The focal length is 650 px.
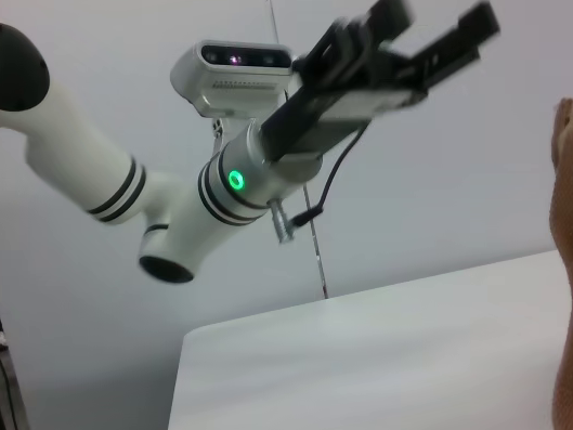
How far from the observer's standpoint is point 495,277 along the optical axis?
83.5 cm

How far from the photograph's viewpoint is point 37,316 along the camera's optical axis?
2.782 feet

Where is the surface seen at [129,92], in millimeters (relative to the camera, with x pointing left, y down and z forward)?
(196, -153, 816)

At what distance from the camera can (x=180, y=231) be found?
0.59 m

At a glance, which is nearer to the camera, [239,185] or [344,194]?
[239,185]

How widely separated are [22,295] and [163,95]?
31.4 cm

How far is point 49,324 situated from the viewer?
85.1 centimetres

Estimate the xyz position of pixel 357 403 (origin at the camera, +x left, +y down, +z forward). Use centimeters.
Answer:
(-6.3, 16.6, 58.1)

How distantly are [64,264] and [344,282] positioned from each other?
369 mm

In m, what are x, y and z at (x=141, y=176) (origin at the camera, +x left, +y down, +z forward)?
(0.130, -0.035, 0.584)

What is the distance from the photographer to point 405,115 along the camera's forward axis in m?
0.85

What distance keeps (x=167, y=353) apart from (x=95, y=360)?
9.4 centimetres

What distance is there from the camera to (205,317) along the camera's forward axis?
0.87m

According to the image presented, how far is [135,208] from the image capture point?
1.932 feet

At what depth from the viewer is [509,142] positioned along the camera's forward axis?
2.871 ft

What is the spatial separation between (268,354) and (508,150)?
0.42m

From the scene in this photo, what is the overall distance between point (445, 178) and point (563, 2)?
0.26 meters

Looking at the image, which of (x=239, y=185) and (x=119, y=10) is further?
(x=119, y=10)

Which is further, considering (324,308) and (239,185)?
(324,308)

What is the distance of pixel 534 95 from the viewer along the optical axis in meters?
0.87

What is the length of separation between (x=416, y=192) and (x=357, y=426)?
0.41 m
